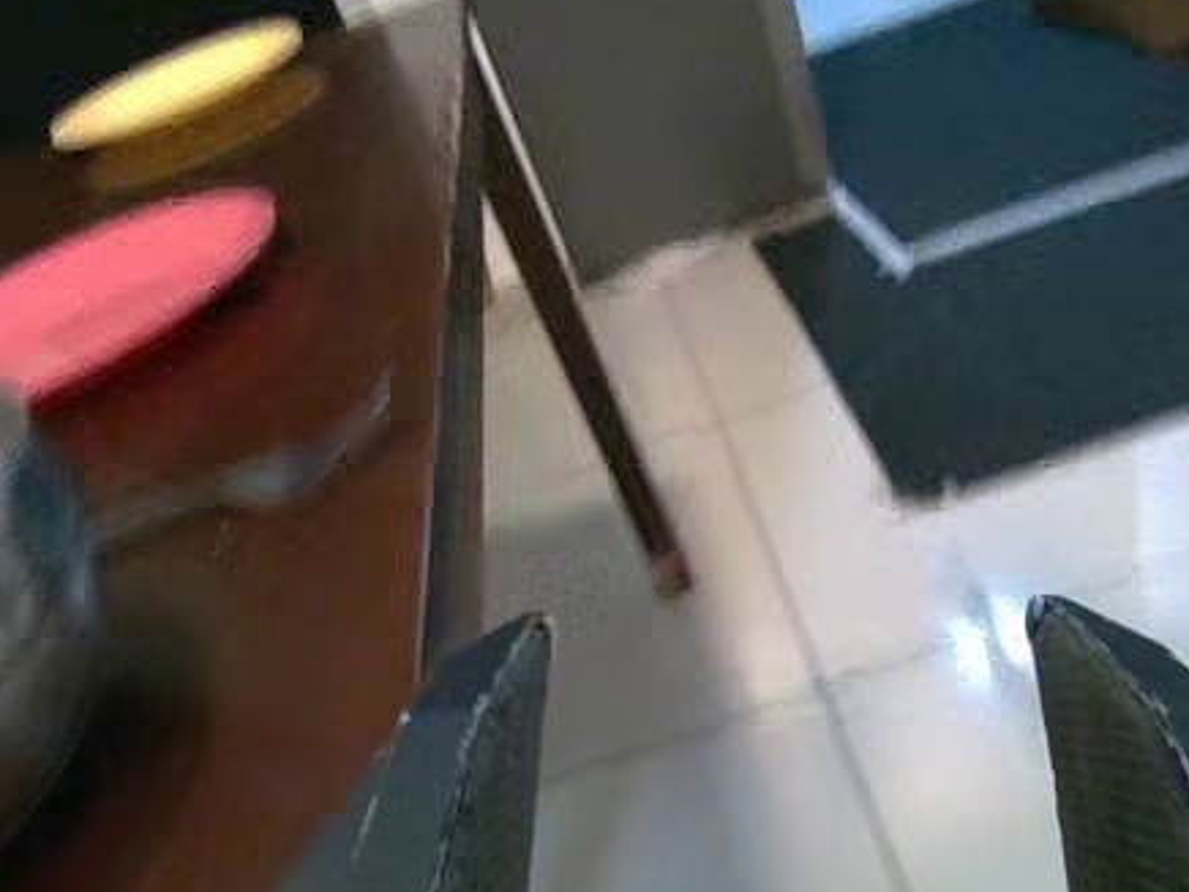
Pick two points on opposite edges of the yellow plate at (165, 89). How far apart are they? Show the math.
Physical size ~ 21.3 cm
Edge pixels: (53, 136), (302, 32)
Size in the image = sqrt((302 - 53)**2 + (136 - 32)**2) = 270 px
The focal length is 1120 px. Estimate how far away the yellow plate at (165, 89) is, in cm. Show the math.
Depth = focal length * physical size / size in the image = 1120 * 21.3 / 270 = 88.4 cm
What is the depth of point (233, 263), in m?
0.50
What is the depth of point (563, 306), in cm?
105.2
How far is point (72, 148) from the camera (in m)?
0.89
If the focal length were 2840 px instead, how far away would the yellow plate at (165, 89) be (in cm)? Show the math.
Depth = focal length * physical size / size in the image = 2840 * 21.3 / 270 = 224.0 cm
